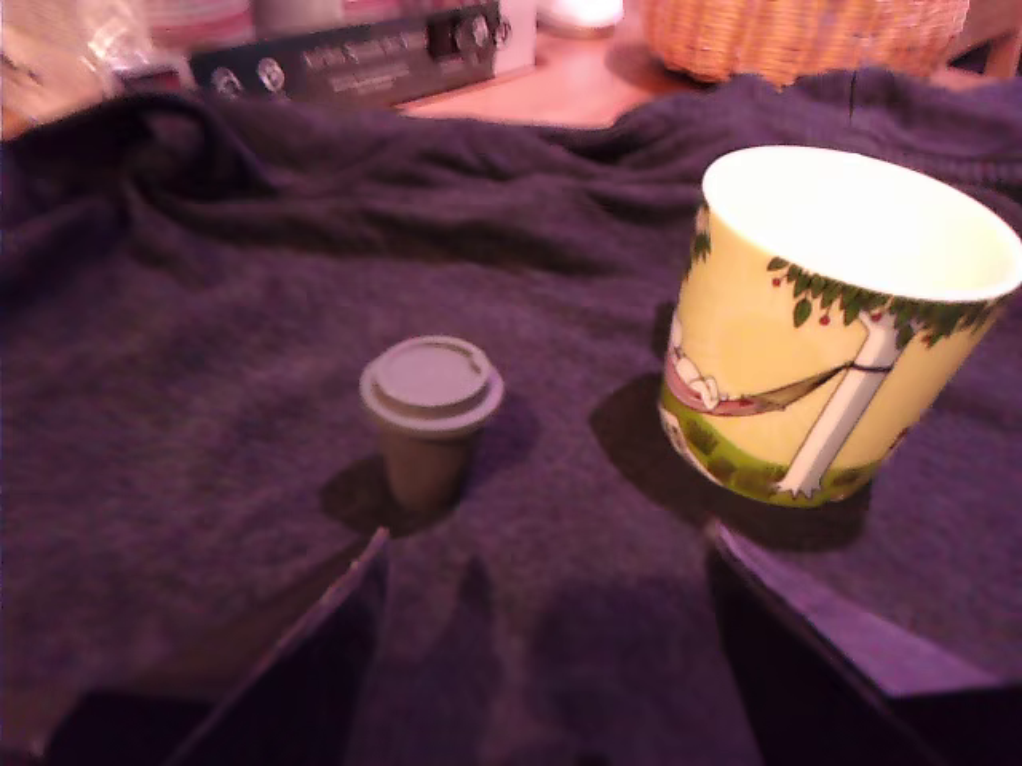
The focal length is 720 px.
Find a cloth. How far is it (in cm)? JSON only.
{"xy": [214, 259], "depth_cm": 28.7}
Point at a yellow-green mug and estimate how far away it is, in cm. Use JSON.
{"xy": [847, 280], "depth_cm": 16.2}
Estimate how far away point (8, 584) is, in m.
0.170
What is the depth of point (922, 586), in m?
0.193
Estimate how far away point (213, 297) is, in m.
0.268
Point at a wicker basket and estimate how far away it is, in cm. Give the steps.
Location: (783, 40)
Edges: (647, 43), (949, 43)
Size in pixels = 949 − 647 = 302 px
Physical size ≈ 20.3 cm
Distance = focal length × physical size / size in pixels = 720 × 20.3 / 302 = 48.4 cm
